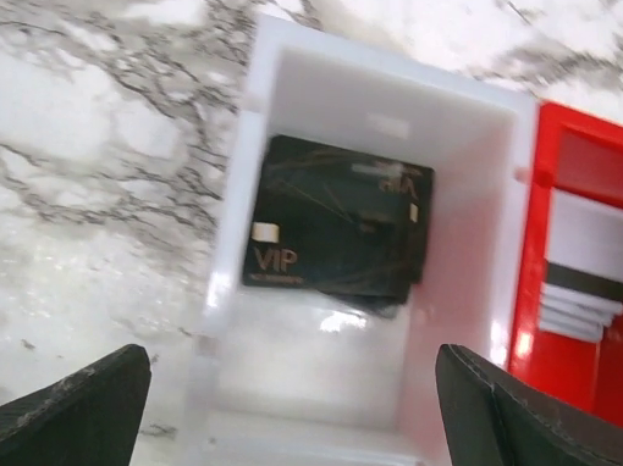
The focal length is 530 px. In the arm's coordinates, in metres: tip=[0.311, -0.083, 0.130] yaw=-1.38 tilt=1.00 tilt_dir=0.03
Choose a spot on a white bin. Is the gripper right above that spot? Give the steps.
White bin: pixel (313, 411)
Spot straight below the gripper: (246, 352)
Gap right in the image ≈ 0.035 m
Gap up in the image ≈ -0.030 m
Image right, in the arm's axes = (cos(yaw), sin(yaw)) = (cos(-1.38), sin(-1.38)) = (0.190, -0.982)
Image up, in the arm's axes = (-sin(yaw), cos(yaw)) = (0.982, 0.190)
Move = gap right × image right + gap up × image up = 0.035 × (0.190, -0.982) + (-0.030) × (0.982, 0.190) = (-0.023, -0.040) m
Goal = tip + move = (0.311, -0.083) + (-0.023, -0.040) = (0.288, -0.123) m
Distance to move = √((-0.023)² + (-0.040)²) = 0.046 m
Lined up (within 0.02 m)? 0.046 ≥ 0.02, so no
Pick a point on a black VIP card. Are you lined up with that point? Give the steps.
Black VIP card: pixel (342, 205)
Spot straight below the gripper: (246, 352)
Gap right in the image ≈ 0.046 m
Gap up in the image ≈ 0.073 m
Image right, in the arm's axes = (cos(yaw), sin(yaw)) = (cos(-1.38), sin(-1.38)) = (0.190, -0.982)
Image up, in the arm's axes = (-sin(yaw), cos(yaw)) = (0.982, 0.190)
Move = gap right × image right + gap up × image up = 0.046 × (0.190, -0.982) + 0.073 × (0.982, 0.190) = (0.080, -0.031) m
Goal = tip + move = (0.311, -0.083) + (0.080, -0.031) = (0.391, -0.114) m
Distance to move = √(0.080² + (-0.031)²) = 0.086 m
Lined up (within 0.02 m)? 0.086 ≥ 0.02, so no
